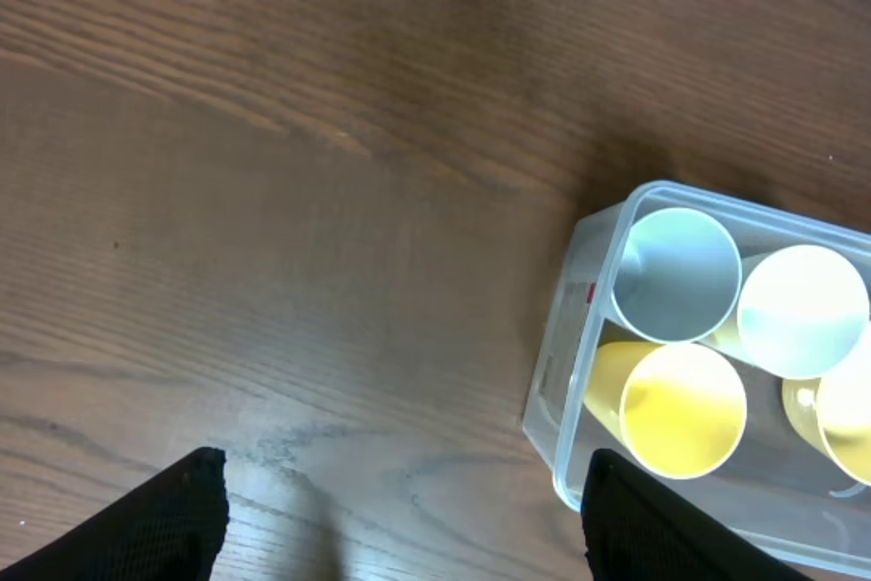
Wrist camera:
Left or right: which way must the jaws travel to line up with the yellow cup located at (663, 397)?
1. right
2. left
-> 1
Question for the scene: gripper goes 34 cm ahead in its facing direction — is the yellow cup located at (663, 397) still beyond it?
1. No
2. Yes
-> 1
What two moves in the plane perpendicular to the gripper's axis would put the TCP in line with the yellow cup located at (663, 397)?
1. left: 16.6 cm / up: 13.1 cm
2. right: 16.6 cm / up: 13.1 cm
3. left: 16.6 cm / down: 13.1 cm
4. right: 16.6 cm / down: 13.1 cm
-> 4
